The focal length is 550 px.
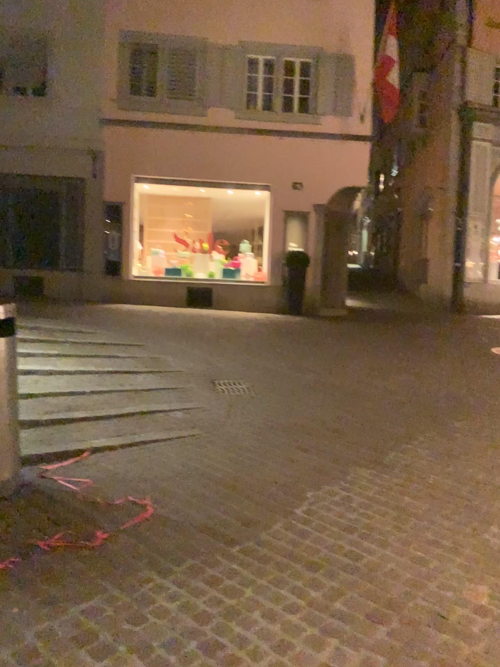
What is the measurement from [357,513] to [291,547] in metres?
0.55

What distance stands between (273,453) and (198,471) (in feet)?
2.10

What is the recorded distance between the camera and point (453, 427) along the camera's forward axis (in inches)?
185

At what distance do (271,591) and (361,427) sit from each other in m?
2.41

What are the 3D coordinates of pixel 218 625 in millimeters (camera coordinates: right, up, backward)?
(-126, -1243, -2307)

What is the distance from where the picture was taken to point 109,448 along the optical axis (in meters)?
4.20

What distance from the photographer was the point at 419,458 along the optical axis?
4.09 meters

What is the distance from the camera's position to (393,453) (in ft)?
13.7

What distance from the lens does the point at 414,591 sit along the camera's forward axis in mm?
2535

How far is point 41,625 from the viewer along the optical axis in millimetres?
2328

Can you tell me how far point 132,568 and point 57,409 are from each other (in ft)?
7.71

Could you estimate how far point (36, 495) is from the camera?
345 centimetres

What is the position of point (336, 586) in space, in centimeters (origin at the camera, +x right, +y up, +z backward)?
(40, -120, -257)

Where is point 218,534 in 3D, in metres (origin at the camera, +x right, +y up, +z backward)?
(-0.17, -1.14, -3.04)

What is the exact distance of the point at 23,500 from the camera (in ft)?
11.1

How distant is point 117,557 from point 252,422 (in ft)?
7.12

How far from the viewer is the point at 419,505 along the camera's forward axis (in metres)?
3.37
